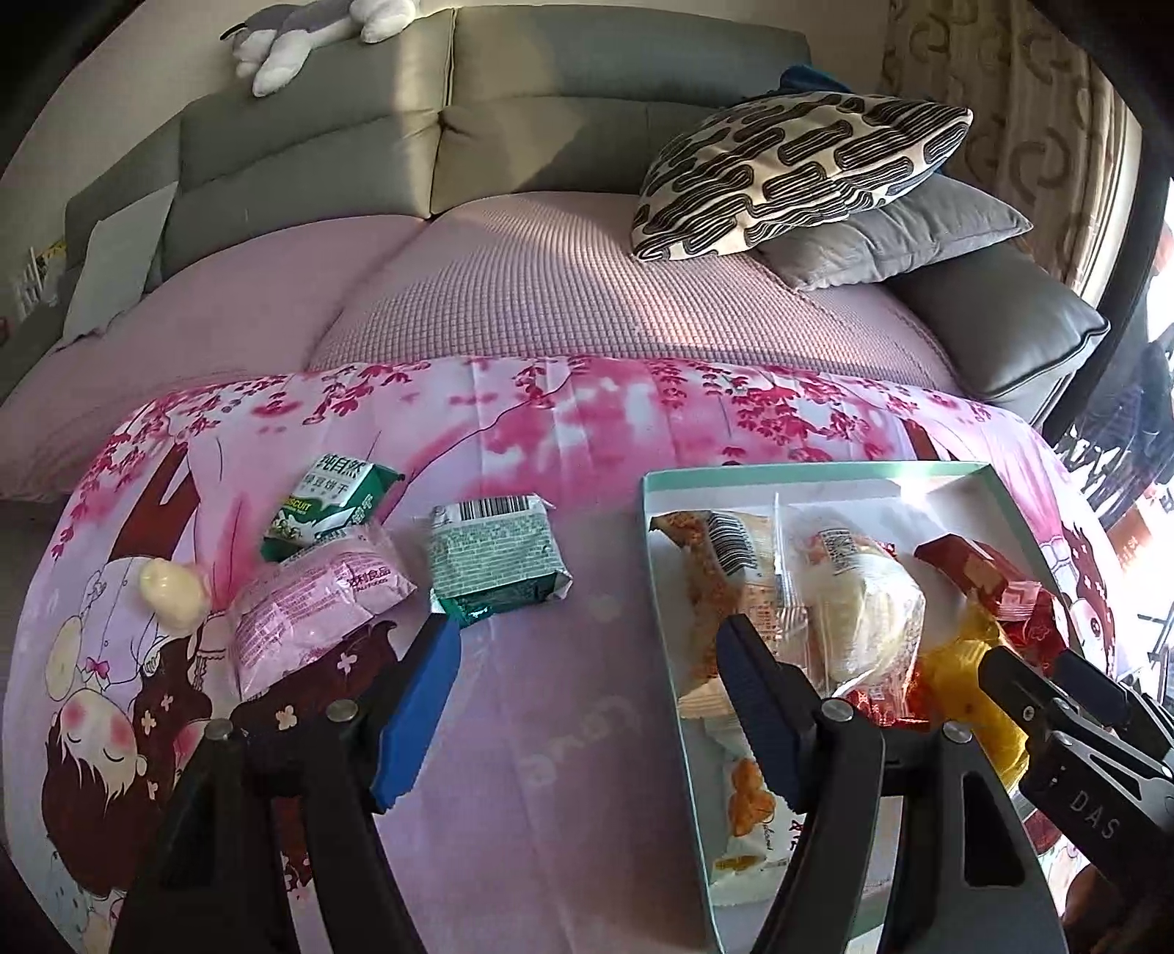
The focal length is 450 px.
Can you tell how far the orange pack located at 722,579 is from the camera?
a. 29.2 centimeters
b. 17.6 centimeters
b
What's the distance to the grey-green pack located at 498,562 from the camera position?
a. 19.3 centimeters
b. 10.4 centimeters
a
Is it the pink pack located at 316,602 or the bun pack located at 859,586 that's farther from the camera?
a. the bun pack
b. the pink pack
b
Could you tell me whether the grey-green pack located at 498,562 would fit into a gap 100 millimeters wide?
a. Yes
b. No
a
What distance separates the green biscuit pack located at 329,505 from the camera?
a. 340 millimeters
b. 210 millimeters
b
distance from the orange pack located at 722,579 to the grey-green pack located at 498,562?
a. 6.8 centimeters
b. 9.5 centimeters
b
